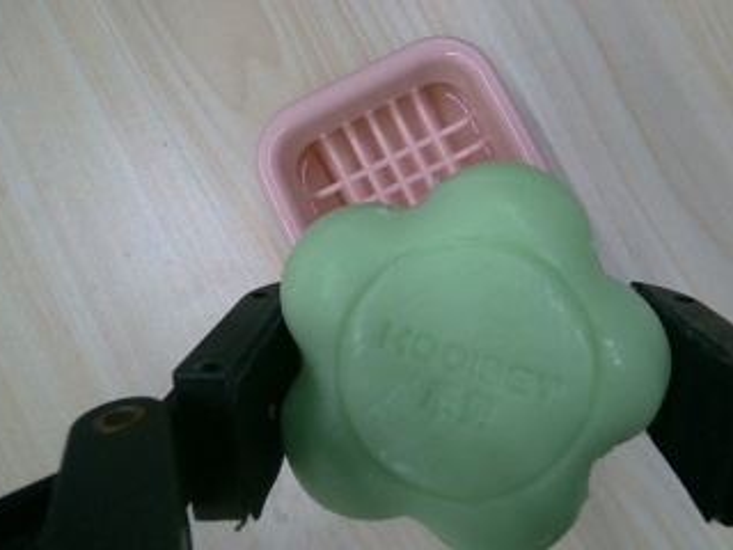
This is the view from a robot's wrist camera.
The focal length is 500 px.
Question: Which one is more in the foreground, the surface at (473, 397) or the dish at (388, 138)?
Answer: surface at (473, 397)

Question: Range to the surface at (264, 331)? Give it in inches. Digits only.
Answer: 3.1

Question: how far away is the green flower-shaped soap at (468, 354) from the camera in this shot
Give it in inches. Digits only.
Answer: 2.7

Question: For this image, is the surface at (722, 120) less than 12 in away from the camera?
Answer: yes

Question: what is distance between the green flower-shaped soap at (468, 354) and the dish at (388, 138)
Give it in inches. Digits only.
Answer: 4.8

